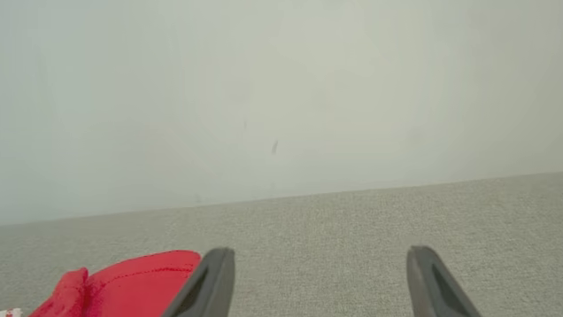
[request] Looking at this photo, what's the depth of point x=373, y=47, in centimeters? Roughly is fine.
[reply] Approx. 49 centimeters
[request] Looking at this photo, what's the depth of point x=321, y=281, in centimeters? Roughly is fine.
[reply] Approx. 27 centimeters
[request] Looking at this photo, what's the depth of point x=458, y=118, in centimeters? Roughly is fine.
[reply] Approx. 51 centimeters
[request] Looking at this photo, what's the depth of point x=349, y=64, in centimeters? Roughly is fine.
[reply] Approx. 50 centimeters
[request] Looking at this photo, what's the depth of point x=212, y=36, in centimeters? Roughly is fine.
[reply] Approx. 50 centimeters
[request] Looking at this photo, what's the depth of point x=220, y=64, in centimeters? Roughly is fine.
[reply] Approx. 51 centimeters
